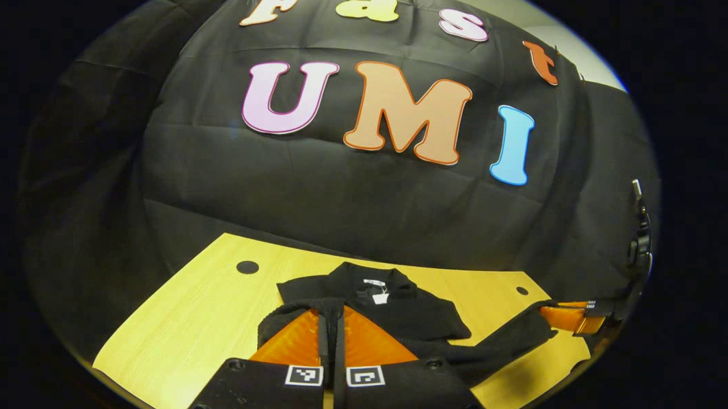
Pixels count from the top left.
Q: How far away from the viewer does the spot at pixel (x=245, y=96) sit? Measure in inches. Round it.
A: roughly 21 in
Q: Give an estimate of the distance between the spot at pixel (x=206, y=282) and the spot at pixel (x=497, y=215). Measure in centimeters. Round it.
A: roughly 81 cm
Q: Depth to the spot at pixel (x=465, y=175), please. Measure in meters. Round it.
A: roughly 0.59 m
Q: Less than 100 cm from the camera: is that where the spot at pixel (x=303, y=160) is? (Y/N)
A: Y
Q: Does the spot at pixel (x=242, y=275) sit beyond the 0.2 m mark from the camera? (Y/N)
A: Y
